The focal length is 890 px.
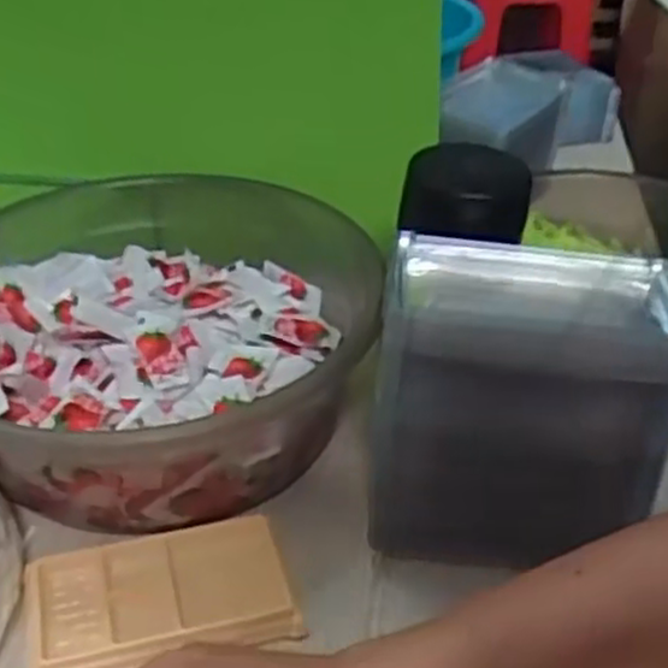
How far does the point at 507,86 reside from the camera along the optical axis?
83.4cm

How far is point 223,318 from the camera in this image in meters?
0.607

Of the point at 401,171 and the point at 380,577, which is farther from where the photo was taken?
the point at 401,171

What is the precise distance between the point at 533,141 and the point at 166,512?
448 millimetres

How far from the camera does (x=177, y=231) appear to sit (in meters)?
0.664

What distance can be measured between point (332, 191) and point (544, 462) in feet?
0.824

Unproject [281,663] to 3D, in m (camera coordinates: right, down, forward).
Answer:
(-0.020, 0.125, 0.332)

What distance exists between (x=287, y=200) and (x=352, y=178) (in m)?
0.061

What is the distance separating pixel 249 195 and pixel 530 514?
31.1 centimetres

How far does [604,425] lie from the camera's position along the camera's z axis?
426mm

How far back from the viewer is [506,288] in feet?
1.480

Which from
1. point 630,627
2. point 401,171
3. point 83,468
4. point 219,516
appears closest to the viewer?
point 630,627

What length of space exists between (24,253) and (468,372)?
396 millimetres

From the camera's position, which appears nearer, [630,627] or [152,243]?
[630,627]

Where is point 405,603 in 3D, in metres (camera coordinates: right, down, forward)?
(0.038, 0.145, 0.472)

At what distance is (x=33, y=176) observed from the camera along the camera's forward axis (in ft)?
2.302

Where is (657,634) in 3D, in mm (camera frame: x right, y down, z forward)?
(127, 118, 349)

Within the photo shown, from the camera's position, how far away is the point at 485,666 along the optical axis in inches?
12.74

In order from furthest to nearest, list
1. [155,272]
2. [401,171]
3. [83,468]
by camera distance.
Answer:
[155,272], [401,171], [83,468]

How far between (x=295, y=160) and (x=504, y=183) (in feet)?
0.532

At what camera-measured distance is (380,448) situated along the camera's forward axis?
44.5 cm

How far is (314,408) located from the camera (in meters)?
0.497
